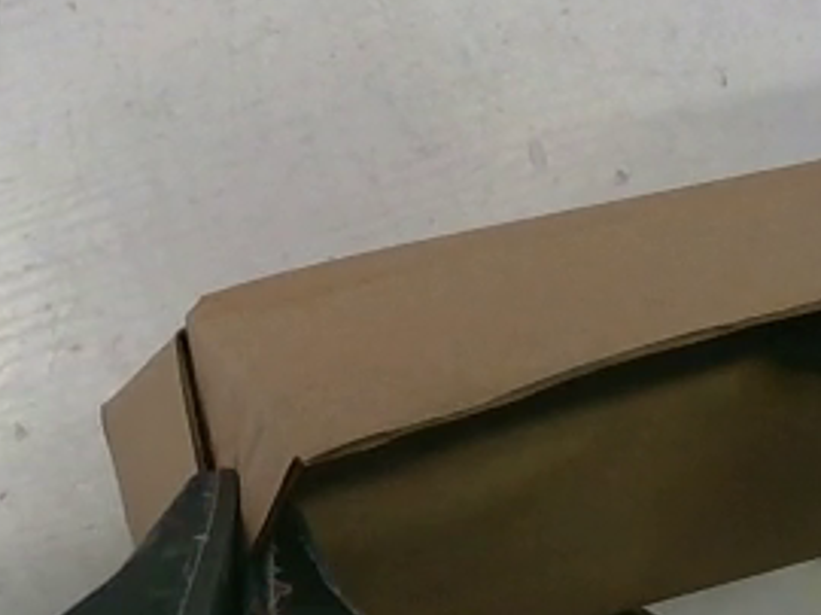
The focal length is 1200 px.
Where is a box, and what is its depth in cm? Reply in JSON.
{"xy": [524, 439], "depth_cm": 19.1}
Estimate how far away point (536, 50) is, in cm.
27.3
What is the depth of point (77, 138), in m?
0.25
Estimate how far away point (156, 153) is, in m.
0.25
